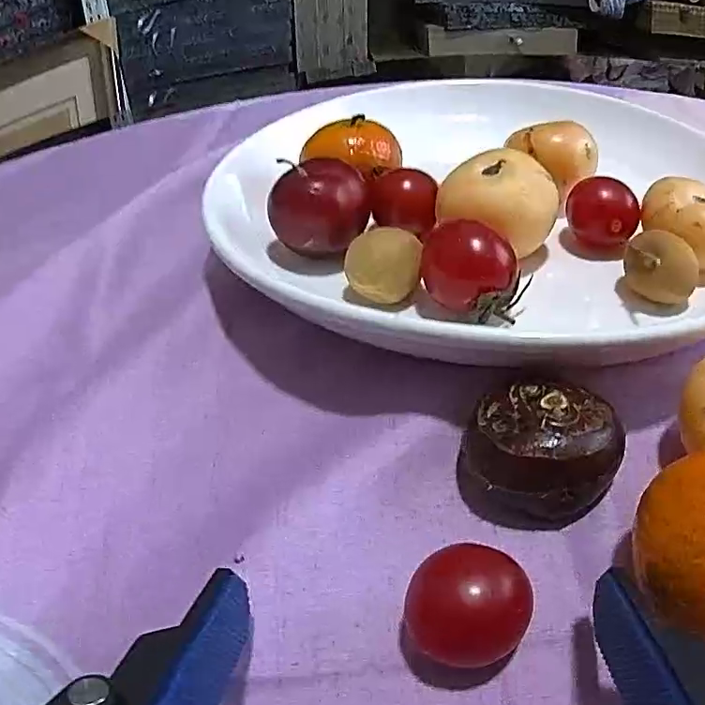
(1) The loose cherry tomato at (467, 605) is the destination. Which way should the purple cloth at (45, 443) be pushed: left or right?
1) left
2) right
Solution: 2
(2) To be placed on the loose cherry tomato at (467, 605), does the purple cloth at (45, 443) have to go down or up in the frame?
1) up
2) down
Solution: 2
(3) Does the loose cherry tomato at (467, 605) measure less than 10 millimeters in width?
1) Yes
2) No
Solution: 2
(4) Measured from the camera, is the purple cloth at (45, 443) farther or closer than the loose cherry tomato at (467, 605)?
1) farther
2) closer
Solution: 1
